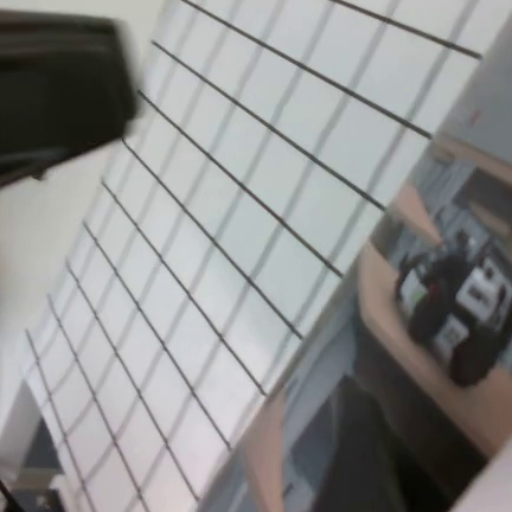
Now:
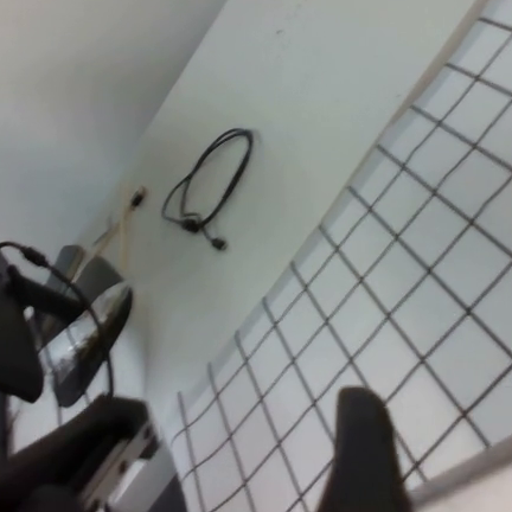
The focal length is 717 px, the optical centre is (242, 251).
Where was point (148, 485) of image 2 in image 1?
[21, 422]
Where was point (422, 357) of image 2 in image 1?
[215, 239]
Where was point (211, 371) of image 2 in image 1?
[51, 301]
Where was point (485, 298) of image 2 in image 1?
[256, 171]
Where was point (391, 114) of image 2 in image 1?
[160, 7]
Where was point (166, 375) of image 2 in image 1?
[14, 315]
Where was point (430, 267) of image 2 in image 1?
[211, 153]
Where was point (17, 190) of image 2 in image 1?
out of view
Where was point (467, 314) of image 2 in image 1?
[244, 190]
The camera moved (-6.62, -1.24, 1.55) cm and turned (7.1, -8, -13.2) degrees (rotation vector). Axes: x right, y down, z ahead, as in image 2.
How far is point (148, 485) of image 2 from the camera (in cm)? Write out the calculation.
In image 1: (21, 422)
Lens distortion: small
Corrected for the turn = (21, 422) rotated by (-7.1, 8, 13.2) degrees = (78, 466)
Shift in x = 78 - 148 = -70 px
Pixels from centre = 78 - 242 = -164 px
Depth = (focal length × move right - pixels from centre × move ahead) / shift = (717 × (-6.62) - (-164) × 1.55) / (-70) = (-4746.54 - (-254.2)) / (-70) = -4492.34 / (-70) = 64.2 cm
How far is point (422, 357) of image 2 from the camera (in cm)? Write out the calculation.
In image 1: (215, 239)
Lens distortion: small
Corrected for the turn = (215, 239) rotated by (-7.1, 8, 13.2) degrees = (308, 333)
Shift in x = 308 - 422 = -114 px
Pixels from centre = 308 - 242 = 66 px
Depth = (focal length × move right - pixels from centre × move ahead) / shift = (717 × (-6.62) - 66 × 1.55) / (-114) = (-4746.54 - 102.3) / (-114) = -4848.84 / (-114) = 42.5 cm
